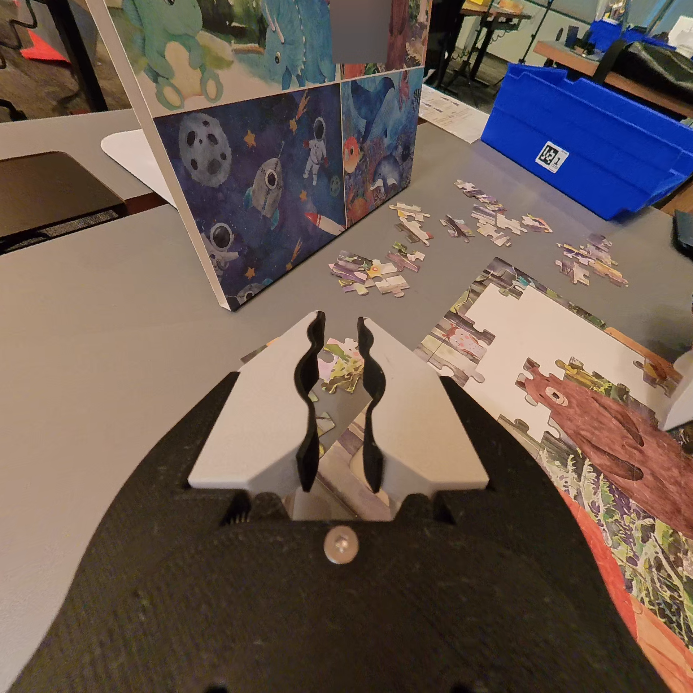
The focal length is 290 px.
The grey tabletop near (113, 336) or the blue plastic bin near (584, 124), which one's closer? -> The grey tabletop.
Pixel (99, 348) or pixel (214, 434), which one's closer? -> Pixel (214, 434).
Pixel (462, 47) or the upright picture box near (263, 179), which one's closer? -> The upright picture box near (263, 179).
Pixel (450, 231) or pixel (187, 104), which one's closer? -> Pixel (187, 104).
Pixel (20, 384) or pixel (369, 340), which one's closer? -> Pixel (369, 340).
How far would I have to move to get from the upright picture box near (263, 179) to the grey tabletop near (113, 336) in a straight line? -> 13.7 cm.
